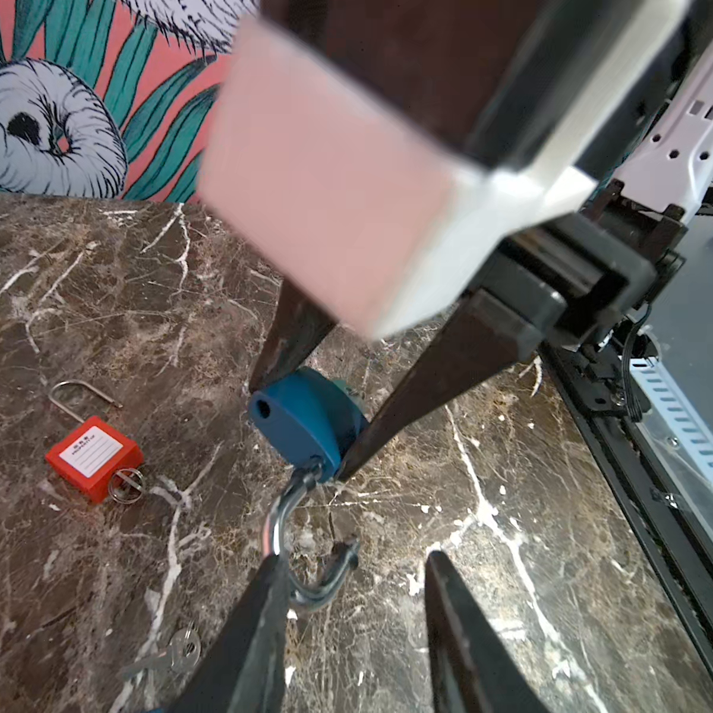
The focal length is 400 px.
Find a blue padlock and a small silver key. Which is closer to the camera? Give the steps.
Blue padlock: at (307, 417), depth: about 13.4 cm
Small silver key: at (176, 659), depth: about 22.1 cm
Compare the depths: 13.4 < 22.1
Answer: blue padlock
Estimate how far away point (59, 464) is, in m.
0.268
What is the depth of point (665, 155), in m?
0.304
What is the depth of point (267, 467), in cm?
30.5
